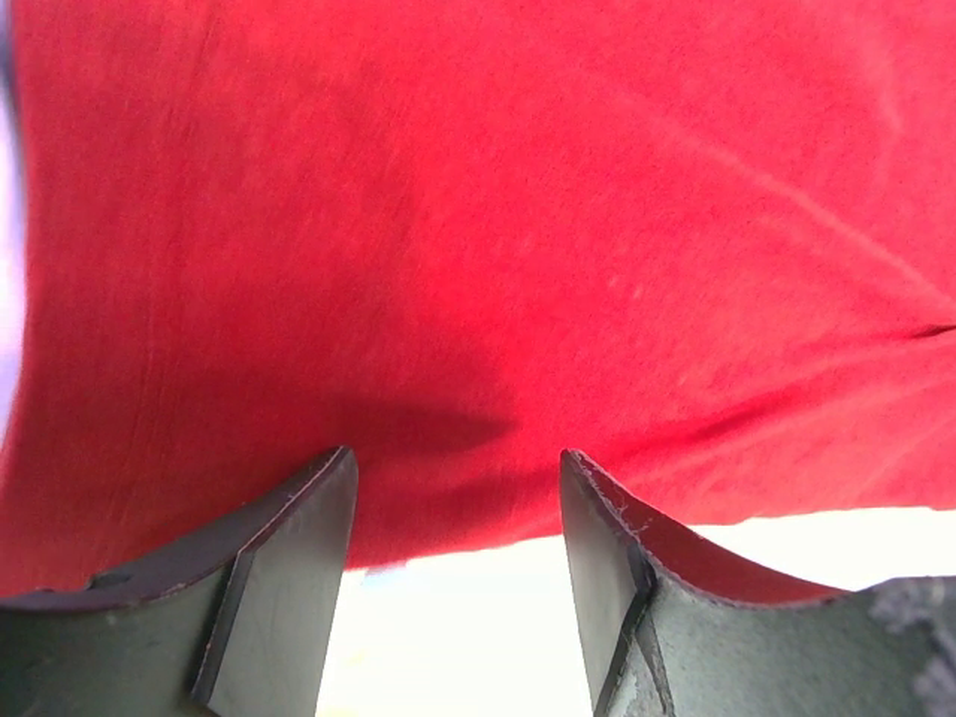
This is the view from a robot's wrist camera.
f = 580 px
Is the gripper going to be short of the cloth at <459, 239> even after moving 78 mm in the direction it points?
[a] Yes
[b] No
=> [b] No
